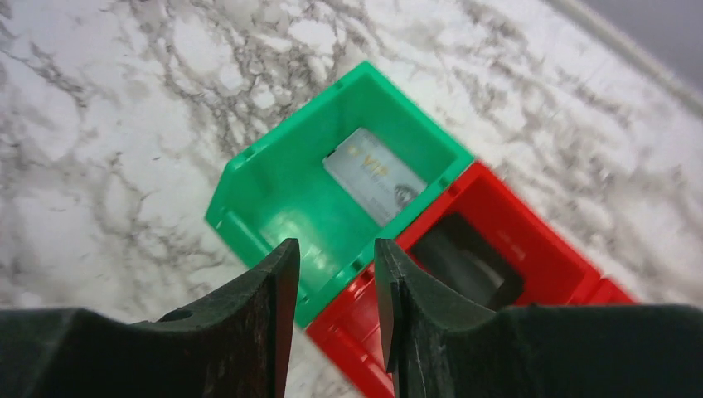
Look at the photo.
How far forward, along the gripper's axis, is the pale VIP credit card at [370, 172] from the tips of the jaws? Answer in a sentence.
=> Projected onto the approach axis, the distance from the fingertips to the pale VIP credit card at [370, 172] comes to 6.2 in.
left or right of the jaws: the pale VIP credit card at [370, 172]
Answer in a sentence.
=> To bring the tool in line with the pale VIP credit card at [370, 172], nudge it right.
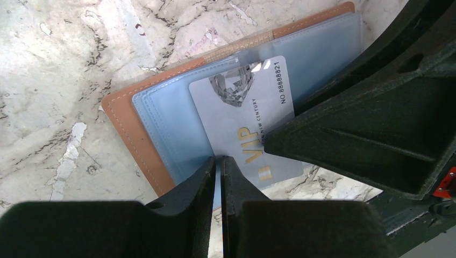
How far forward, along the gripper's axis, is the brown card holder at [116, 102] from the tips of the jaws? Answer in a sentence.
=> Projected onto the approach axis, the distance from the fingertips to the brown card holder at [116, 102] comes to 0.4 in.
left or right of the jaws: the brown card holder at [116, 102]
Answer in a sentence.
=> To bring the tool in line with the brown card holder at [116, 102], nudge it left.
